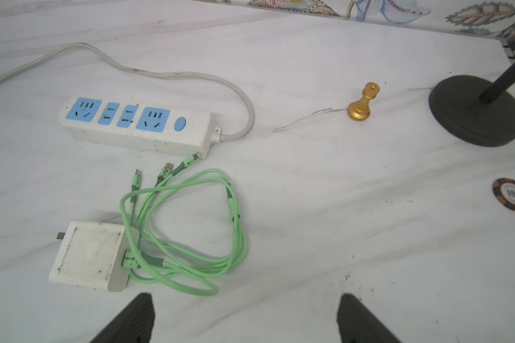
The longest measurement of the white power strip @ (130, 124) is around 20.3 centimeters.
For the white power strip @ (130, 124), the width is 5.5 centimeters.
The gold pawn sits 32.7 centimeters from the camera.
